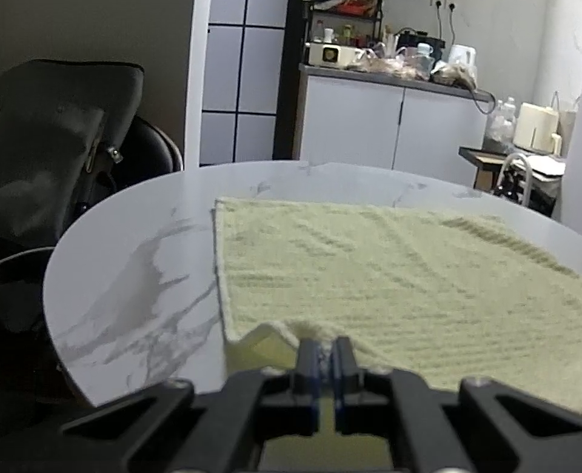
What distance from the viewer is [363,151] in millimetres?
2227

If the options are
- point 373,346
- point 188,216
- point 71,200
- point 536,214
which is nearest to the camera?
point 373,346

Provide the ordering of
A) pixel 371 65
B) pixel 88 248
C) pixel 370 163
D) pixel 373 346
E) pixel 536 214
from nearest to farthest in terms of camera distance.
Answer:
pixel 373 346
pixel 88 248
pixel 536 214
pixel 371 65
pixel 370 163

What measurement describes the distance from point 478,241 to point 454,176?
2.037 metres

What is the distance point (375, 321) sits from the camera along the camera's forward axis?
0.273 meters

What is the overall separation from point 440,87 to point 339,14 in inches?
29.39

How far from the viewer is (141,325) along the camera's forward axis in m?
0.251

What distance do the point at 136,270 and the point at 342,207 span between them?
9.08 inches

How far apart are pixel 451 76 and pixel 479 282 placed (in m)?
2.087

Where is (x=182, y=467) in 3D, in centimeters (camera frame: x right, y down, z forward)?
(-1.7, 3.6, 6.2)

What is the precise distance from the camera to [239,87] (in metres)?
2.597

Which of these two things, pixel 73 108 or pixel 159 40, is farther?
pixel 159 40

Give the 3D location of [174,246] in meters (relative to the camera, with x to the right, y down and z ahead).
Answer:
(-0.093, 0.008, 0.351)

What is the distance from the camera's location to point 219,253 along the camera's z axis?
1.128 ft

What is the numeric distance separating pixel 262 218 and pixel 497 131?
7.577ft

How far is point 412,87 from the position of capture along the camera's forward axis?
6.863 ft

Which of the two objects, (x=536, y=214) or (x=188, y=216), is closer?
(x=188, y=216)

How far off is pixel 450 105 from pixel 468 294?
2.065 meters

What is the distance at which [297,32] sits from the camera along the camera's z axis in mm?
2434

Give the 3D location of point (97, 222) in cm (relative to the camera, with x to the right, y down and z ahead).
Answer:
(-17.6, -1.3, 38.3)

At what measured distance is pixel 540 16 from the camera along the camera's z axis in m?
2.386

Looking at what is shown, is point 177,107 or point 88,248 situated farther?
point 177,107

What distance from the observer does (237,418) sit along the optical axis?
80 millimetres
